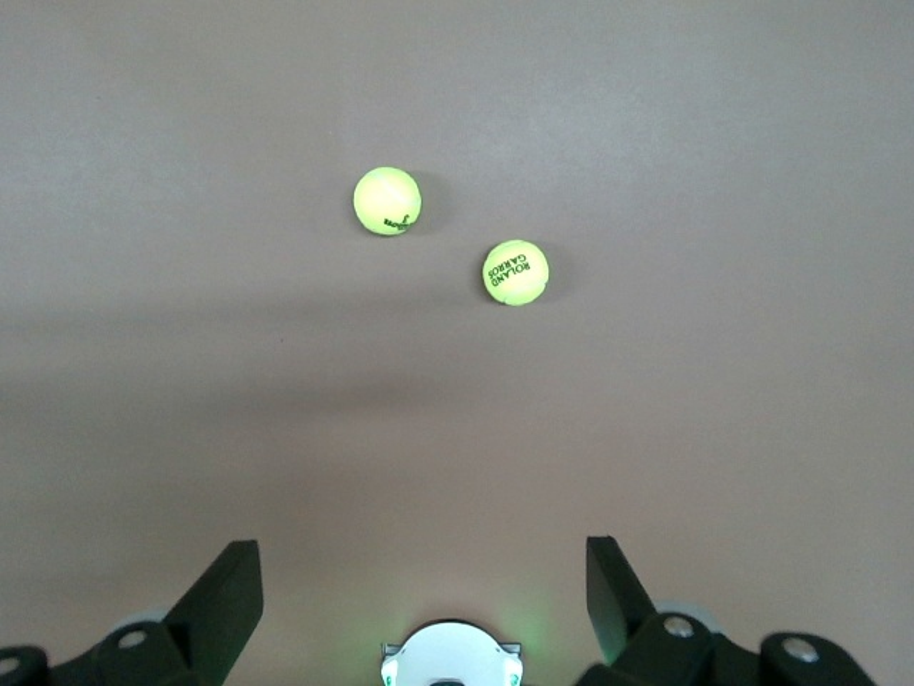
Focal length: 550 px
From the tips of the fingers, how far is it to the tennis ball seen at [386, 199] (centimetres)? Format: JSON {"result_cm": 43.2}
